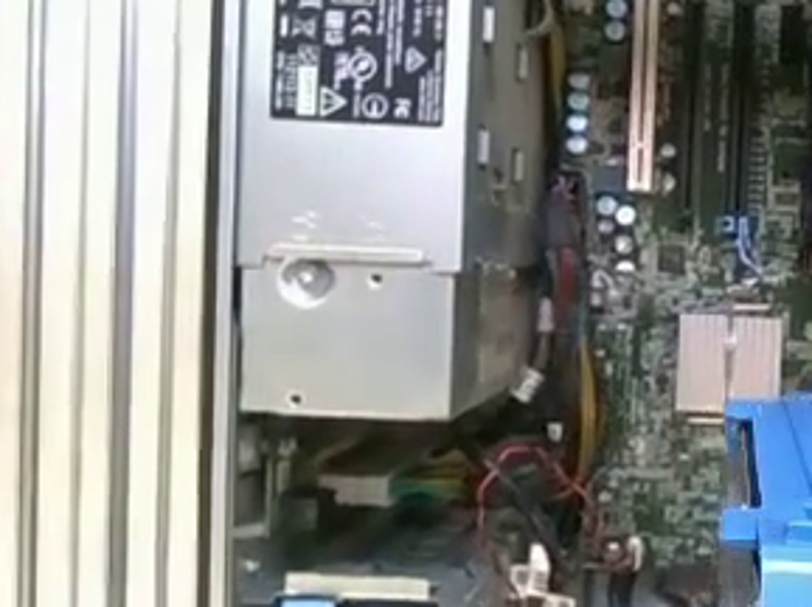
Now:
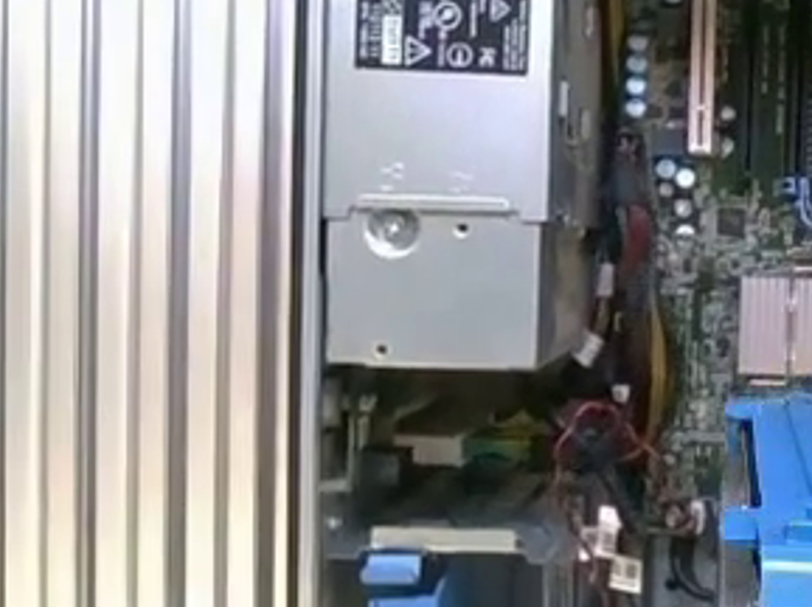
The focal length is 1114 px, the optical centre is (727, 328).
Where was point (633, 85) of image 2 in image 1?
[575, 122]
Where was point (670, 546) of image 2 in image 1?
[608, 582]
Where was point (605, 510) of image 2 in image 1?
[536, 548]
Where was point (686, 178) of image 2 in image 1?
[627, 215]
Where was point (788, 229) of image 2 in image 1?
[728, 266]
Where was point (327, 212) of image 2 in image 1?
[241, 260]
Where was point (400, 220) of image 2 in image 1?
[314, 270]
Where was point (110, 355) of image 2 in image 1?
[53, 383]
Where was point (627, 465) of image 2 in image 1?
[559, 504]
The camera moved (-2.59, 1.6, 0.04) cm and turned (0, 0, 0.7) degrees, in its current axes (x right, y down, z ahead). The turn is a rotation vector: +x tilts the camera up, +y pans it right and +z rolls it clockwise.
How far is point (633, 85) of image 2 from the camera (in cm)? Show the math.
Match in image 1: (575, 122)
Lens distortion: small
With the camera's turn undone = (575, 122) rotated by (0, 0, -0.7) degrees = (572, 124)
Disparity in x = 572 − 633 = -61 px
Pixels from centre = 572 − 727 = -155 px
Depth = (focal length × move right − pixels from centre × move ahead) ÷ disparity = (1114 × (-2.59) − (-155) × 0.04) ÷ (-61) = (-2885.26 − (-6.2)) ÷ (-61) = -2879.06 ÷ (-61) = 47.2 cm
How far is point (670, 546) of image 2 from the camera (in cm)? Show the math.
Match in image 1: (608, 582)
Lens distortion: small
With the camera's turn undone = (608, 582) rotated by (0, 0, -0.7) degrees = (611, 583)
Disparity in x = 611 − 670 = -59 px
Pixels from centre = 611 − 727 = -116 px
Depth = (focal length × move right − pixels from centre × move ahead) ÷ disparity = (1114 × (-2.59) − (-116) × 0.04) ÷ (-59) = (-2885.26 − (-4.64)) ÷ (-59) = -2880.62 ÷ (-59) = 48.8 cm
